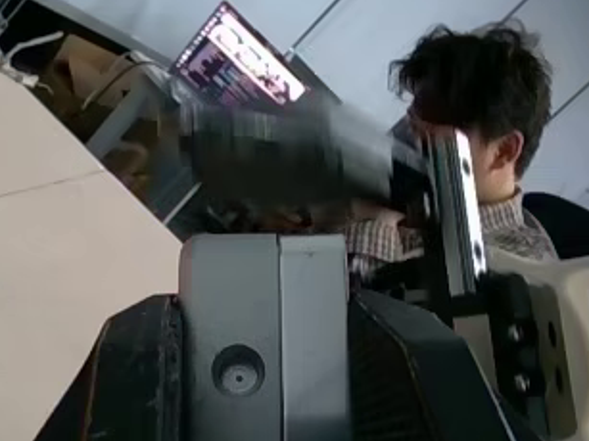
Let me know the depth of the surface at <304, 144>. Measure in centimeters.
around 12.9 cm
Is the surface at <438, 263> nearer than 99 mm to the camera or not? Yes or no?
no
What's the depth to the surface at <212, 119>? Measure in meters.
around 0.118 m
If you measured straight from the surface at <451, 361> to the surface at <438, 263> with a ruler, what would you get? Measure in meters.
around 0.092 m
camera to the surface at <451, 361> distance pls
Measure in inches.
around 3.1 in
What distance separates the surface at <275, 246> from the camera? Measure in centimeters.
around 9.9 cm
